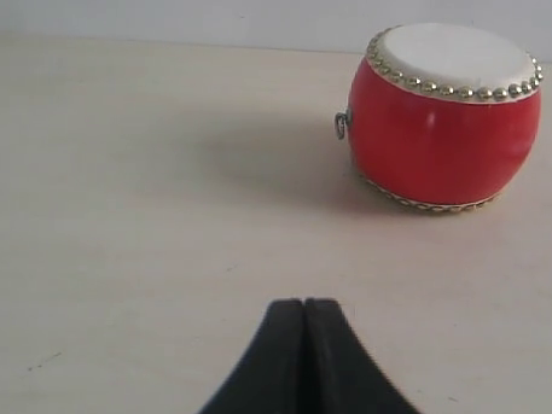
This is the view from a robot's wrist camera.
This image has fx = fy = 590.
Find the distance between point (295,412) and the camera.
Its depth is about 3.1 in.
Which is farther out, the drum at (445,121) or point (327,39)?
Looks like point (327,39).
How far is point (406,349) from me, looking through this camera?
It's roughly 13.2 in from the lens.
